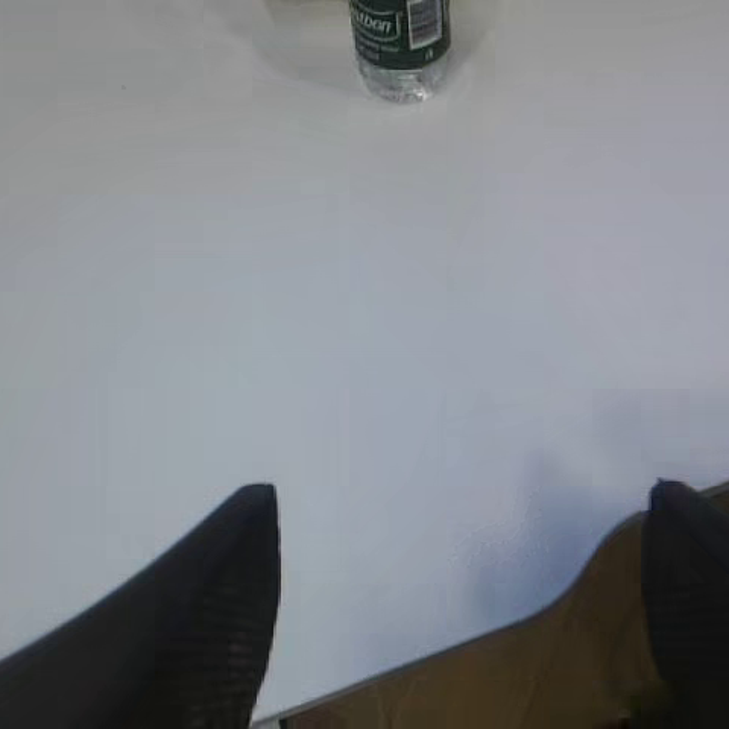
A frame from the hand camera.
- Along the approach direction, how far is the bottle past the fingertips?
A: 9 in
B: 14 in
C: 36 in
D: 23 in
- B: 14 in
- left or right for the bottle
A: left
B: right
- A: left
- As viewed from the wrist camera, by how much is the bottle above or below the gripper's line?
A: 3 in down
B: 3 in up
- B: 3 in up
